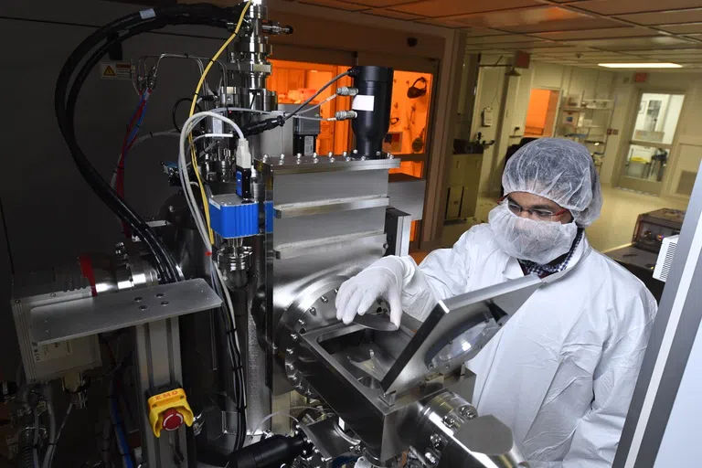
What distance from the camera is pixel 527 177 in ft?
3.48

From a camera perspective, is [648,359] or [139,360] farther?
[139,360]

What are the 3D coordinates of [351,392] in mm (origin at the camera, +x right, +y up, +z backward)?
(1, -243, -663)

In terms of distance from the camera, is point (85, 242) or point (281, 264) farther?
point (85, 242)

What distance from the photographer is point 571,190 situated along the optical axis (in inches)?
40.4

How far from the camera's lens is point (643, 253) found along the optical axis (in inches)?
99.8

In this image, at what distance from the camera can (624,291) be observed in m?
1.01

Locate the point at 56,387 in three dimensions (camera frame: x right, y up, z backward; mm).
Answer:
(-716, -372, -1051)

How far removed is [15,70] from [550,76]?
295 inches

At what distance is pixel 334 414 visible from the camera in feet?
2.89

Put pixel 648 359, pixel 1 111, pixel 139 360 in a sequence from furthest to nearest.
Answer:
pixel 1 111 → pixel 139 360 → pixel 648 359

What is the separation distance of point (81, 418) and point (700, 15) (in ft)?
12.3

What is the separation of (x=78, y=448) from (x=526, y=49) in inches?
219

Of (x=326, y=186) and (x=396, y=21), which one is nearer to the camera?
(x=326, y=186)

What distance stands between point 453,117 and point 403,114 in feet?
1.62

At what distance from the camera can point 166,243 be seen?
1171mm

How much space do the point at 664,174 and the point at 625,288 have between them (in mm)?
8201

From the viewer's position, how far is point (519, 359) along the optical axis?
109 centimetres

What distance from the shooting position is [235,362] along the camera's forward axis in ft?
3.07

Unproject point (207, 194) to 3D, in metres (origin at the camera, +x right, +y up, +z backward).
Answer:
(-0.31, 0.09, -0.94)

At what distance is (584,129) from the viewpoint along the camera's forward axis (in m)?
7.88

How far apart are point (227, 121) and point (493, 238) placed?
809 millimetres

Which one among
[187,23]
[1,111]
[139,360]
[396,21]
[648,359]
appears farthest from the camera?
[396,21]
